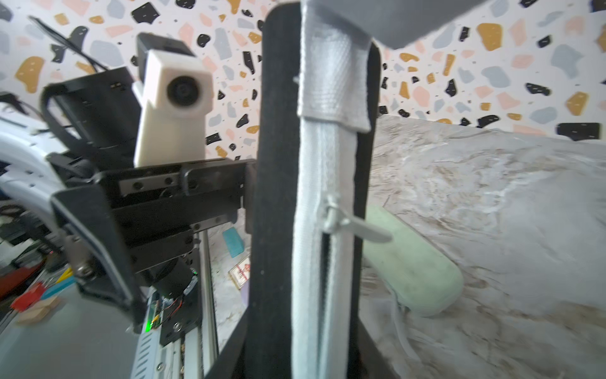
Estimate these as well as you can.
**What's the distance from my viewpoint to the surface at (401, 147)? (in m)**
The surface at (401, 147) sits about 0.571 m away.

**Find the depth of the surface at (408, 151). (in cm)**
Roughly 55.0 cm.

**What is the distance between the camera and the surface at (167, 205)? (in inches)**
I'd say 6.4 in.

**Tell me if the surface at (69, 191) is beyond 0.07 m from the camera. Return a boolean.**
true

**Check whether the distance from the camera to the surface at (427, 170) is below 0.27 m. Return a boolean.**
false

